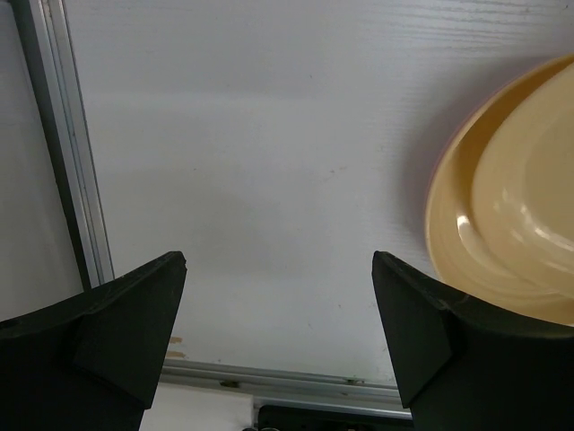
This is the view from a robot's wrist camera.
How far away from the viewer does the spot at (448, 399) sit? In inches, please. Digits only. 3.1
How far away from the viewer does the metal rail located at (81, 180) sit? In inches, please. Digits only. 12.9
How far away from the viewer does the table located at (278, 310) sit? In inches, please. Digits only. 12.9
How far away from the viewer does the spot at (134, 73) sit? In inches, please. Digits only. 10.3
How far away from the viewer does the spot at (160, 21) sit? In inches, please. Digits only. 9.7
